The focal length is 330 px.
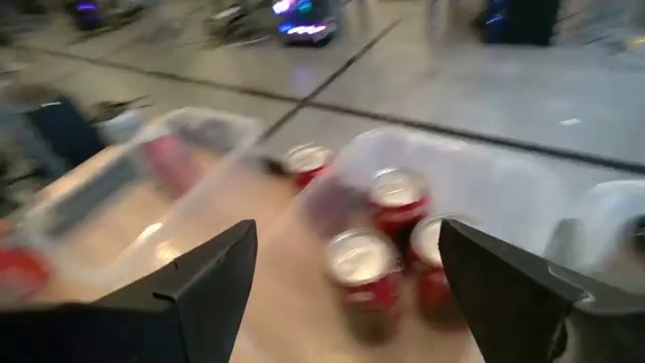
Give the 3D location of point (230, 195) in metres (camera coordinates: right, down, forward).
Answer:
(-0.159, 0.022, 0.574)

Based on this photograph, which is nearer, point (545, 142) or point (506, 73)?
point (545, 142)

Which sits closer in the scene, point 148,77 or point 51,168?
point 51,168

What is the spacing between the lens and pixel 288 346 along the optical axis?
1.192 ft

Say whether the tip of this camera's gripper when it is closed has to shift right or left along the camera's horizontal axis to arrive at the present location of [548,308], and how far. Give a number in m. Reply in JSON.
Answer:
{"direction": "right", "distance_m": 0.034}

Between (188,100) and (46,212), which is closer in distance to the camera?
(46,212)

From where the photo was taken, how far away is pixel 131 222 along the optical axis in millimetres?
576

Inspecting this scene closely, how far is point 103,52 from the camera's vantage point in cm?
414.2

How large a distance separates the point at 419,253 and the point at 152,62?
432.3 centimetres

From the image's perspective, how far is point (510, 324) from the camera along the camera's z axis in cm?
7.4

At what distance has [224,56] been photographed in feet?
11.23

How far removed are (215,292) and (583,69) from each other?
2623mm

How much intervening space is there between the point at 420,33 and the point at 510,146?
1.60m

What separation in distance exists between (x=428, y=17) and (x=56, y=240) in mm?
3268

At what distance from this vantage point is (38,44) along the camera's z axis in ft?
13.44

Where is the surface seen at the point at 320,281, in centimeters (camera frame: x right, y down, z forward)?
(0.0, 12.5, 41.3)

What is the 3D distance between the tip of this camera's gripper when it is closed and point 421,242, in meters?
0.19

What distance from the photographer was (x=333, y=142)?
6.543 ft

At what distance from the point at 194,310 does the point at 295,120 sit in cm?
225.1

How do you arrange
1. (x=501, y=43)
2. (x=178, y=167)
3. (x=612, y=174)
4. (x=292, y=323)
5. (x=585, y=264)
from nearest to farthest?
(x=585, y=264)
(x=292, y=323)
(x=178, y=167)
(x=612, y=174)
(x=501, y=43)

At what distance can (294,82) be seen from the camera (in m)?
2.65

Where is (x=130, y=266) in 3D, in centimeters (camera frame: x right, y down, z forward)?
(-18.0, 8.0, 30.7)

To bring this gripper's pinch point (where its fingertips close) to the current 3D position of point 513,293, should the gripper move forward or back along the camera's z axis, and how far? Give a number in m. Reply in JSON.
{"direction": "back", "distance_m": 0.036}

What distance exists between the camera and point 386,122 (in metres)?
2.02

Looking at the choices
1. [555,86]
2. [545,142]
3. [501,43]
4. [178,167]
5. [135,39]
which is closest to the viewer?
[178,167]

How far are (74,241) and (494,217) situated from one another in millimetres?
660

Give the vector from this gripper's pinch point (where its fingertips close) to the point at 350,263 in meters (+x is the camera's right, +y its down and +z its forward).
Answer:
(0.014, 0.051, 0.170)
